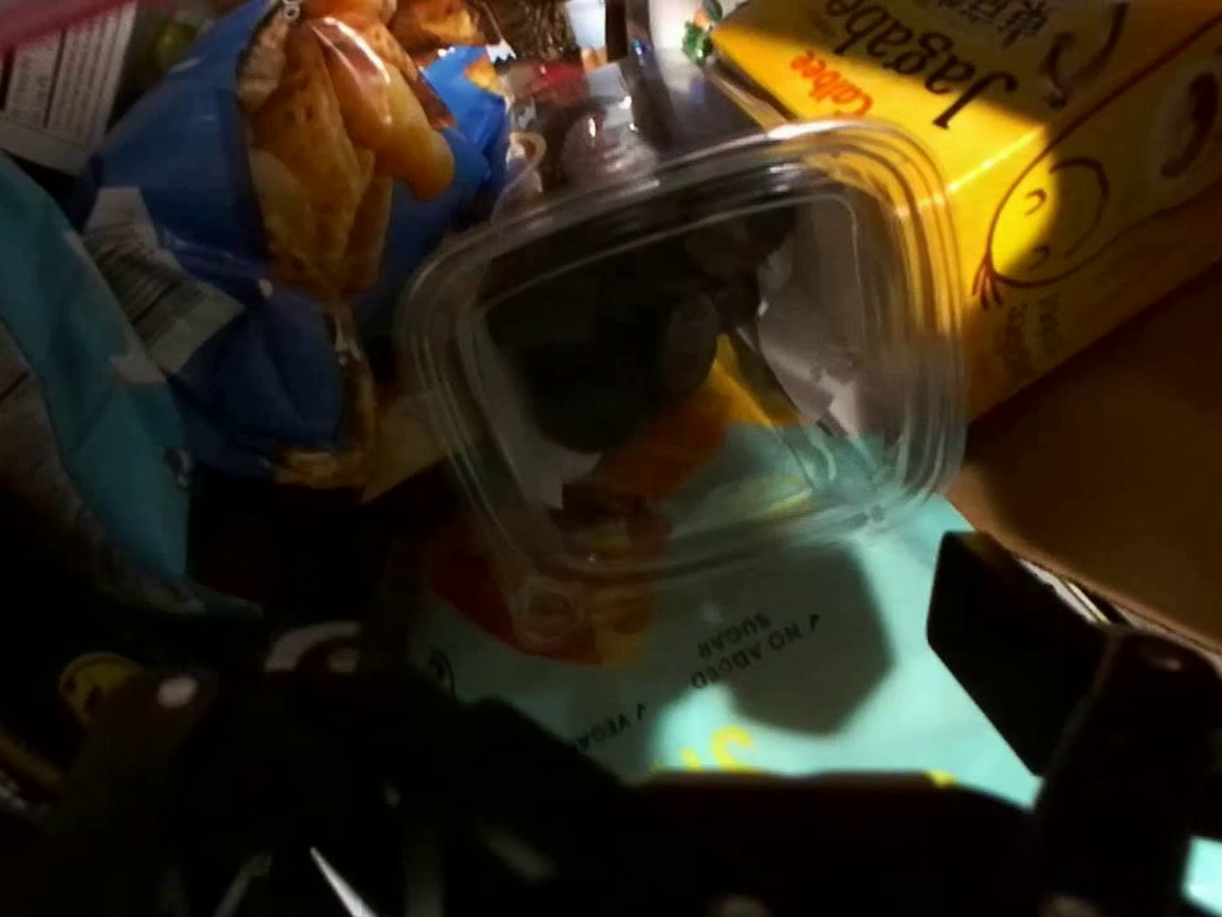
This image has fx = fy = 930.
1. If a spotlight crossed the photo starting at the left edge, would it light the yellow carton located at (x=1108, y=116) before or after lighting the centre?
after
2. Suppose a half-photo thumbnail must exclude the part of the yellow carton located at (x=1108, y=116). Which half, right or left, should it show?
left
